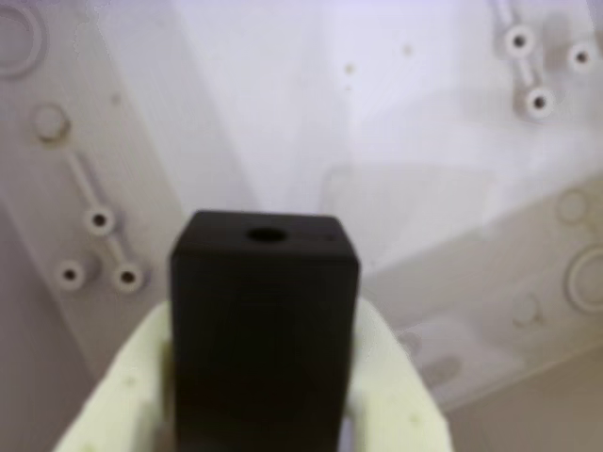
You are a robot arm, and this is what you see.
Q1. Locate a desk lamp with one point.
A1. I can't find the desk lamp in this picture.

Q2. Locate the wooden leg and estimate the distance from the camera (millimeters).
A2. This photo doesn't show any wooden leg.

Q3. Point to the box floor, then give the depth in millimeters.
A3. [377, 122], 149 millimeters

